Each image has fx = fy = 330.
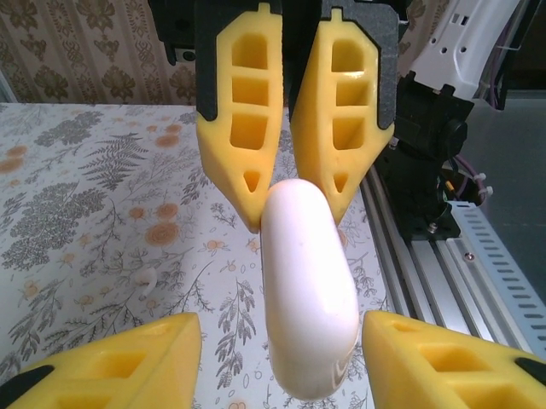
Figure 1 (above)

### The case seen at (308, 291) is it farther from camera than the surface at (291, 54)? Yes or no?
no

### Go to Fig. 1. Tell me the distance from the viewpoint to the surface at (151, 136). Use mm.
570 mm

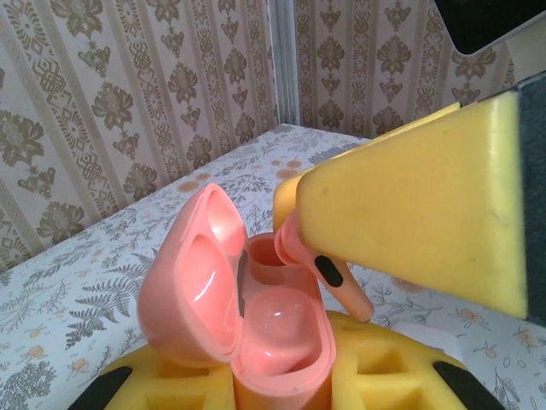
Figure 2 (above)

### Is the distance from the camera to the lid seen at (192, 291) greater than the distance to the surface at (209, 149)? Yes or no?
no

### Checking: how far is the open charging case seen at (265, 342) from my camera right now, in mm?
70 mm

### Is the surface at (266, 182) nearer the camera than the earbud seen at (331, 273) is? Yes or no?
no

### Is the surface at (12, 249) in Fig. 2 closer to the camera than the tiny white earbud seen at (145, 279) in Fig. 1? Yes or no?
no

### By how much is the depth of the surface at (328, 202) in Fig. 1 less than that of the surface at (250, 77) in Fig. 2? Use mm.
637 mm

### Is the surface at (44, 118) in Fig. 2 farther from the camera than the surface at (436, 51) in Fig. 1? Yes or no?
yes

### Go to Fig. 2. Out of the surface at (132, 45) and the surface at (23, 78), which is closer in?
the surface at (23, 78)

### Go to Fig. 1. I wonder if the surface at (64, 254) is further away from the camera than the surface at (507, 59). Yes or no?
no

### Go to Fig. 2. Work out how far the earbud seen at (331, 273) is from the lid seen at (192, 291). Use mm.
28 mm

